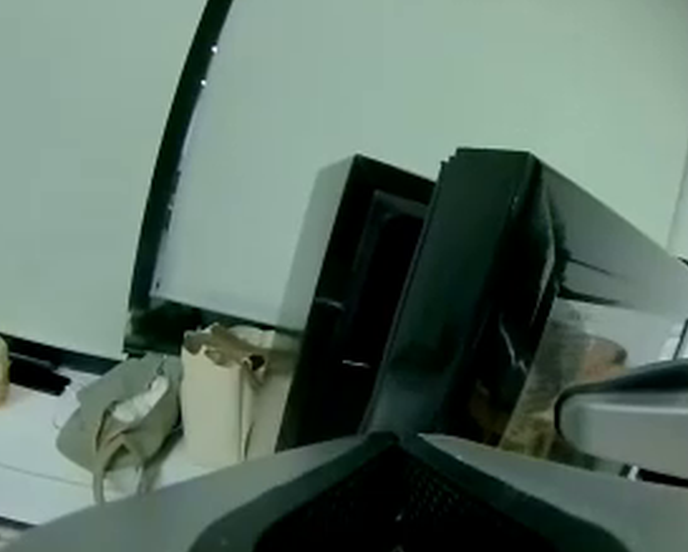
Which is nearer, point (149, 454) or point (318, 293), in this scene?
point (318, 293)

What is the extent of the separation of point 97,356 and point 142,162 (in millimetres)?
488

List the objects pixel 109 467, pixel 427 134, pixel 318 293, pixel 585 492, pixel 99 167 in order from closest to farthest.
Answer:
pixel 585 492, pixel 318 293, pixel 109 467, pixel 99 167, pixel 427 134

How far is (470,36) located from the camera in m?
0.856

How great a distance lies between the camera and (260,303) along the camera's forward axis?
3.108ft

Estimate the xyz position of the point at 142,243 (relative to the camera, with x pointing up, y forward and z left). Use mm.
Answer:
(70, 826, 457)

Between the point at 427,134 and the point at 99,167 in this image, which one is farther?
the point at 427,134

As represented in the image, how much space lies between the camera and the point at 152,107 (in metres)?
0.731

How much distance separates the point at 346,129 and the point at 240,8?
376mm

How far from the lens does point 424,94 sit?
2.887 ft

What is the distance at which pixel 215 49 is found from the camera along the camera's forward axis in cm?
76.6

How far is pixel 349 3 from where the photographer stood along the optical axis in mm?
787

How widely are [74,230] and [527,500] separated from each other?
0.941m

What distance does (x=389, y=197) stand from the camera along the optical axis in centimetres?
26.2

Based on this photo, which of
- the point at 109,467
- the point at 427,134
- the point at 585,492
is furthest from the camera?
the point at 427,134

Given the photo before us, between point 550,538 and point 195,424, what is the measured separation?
840mm

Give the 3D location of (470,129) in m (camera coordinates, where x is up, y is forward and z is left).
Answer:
(0.389, 0.924, -0.327)

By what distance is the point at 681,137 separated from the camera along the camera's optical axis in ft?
3.621

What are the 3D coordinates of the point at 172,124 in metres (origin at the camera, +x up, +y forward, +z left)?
(0.323, 0.774, 0.380)

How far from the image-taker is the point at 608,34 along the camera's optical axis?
0.928 meters

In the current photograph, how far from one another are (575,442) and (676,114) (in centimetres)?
166.2

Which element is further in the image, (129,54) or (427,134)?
(427,134)
